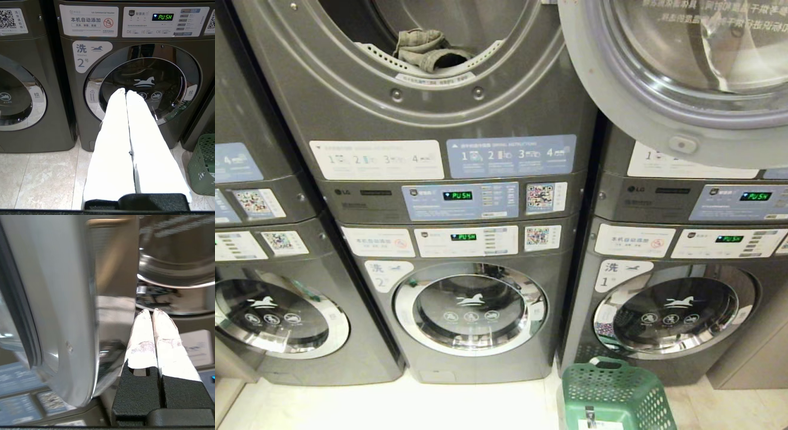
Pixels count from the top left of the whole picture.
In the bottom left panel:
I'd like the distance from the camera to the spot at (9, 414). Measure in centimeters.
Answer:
67.2
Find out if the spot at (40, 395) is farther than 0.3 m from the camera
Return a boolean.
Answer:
True
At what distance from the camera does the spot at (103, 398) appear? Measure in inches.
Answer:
23.6
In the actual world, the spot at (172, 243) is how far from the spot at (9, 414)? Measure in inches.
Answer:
27.4
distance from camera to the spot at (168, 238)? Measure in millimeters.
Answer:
381
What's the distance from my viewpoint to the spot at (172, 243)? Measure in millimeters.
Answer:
382
